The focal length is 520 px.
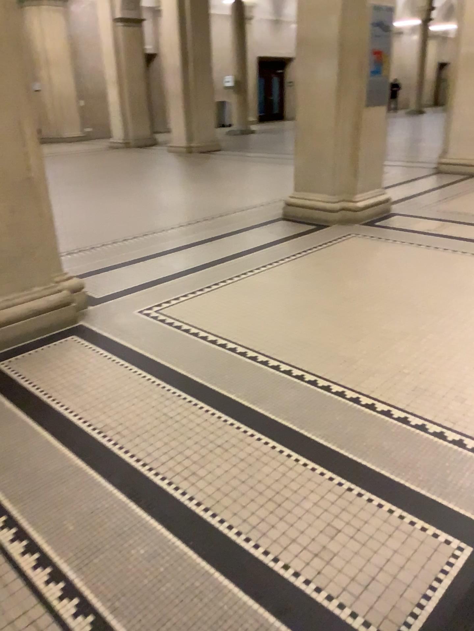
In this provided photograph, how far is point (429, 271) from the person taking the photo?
13.3 feet

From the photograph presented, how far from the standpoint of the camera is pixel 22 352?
3.01 m

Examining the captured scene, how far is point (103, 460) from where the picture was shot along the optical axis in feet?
6.81

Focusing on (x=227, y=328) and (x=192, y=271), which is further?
(x=192, y=271)

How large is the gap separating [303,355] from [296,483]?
1.02m

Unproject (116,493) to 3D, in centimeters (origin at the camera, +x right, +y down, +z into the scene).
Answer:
(-44, 68, 190)

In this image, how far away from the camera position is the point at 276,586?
1507mm

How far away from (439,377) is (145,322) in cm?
177

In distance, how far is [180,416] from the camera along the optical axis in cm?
236

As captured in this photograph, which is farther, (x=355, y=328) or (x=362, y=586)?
(x=355, y=328)

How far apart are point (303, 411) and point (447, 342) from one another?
107 cm

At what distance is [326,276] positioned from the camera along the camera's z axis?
4.05 metres

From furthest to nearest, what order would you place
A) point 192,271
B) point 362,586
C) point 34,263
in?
point 192,271
point 34,263
point 362,586

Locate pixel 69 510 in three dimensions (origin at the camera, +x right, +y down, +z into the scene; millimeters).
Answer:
(-588, 712, 1837)

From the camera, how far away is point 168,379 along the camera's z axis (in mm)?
2664

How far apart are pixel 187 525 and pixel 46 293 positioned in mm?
2013

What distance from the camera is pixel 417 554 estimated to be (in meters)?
1.61

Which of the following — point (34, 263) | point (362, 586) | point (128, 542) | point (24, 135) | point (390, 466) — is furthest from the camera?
point (34, 263)

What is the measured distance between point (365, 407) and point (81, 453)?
4.11 feet

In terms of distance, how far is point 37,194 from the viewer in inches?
124

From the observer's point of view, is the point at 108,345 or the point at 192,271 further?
the point at 192,271

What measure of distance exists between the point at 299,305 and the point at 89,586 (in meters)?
2.31

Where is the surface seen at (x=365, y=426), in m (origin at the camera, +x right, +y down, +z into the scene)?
(0.55, 0.51, 2.23)
